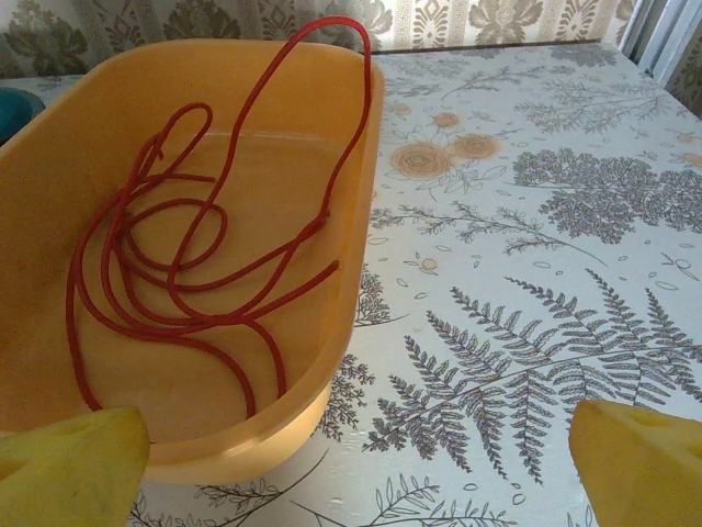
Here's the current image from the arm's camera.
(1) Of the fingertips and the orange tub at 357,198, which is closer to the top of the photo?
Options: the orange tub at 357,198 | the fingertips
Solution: the orange tub at 357,198
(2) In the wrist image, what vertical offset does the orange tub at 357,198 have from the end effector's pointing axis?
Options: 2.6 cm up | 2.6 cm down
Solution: 2.6 cm up
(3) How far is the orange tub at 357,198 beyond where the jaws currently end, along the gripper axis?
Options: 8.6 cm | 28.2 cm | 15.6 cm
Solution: 8.6 cm
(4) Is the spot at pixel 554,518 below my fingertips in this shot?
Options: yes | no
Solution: yes
